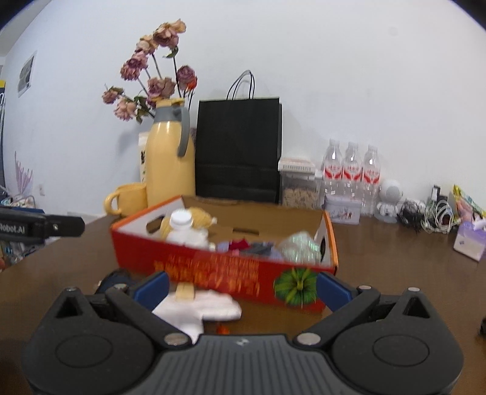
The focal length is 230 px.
Input: With pixel rows counted downward from the top edge, which has the smaller row number, the yellow jug or the white cap at pixel [181, 218]?
Output: The yellow jug
Input: To look directly at the yellow jug, should a person sharing the camera's viewpoint turn left or right?
Output: Left
Input: Which side of the yellow jug do I nudge, right or left, so it ends up closer to the middle of the image?
Output: Left
